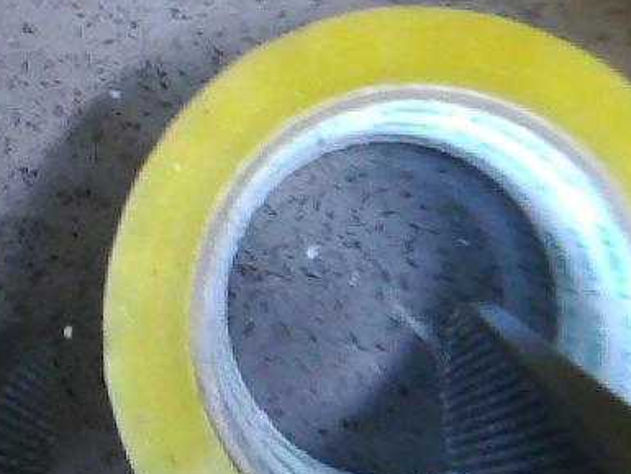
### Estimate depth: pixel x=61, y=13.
19.8 cm

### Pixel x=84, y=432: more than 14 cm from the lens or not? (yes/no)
Yes

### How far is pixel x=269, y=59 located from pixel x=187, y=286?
4.4 cm

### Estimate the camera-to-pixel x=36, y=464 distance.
10.7 cm

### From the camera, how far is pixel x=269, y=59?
14.7 cm

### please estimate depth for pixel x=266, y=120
14.6 cm

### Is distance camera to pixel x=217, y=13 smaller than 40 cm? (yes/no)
Yes

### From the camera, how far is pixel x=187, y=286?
14.4 cm

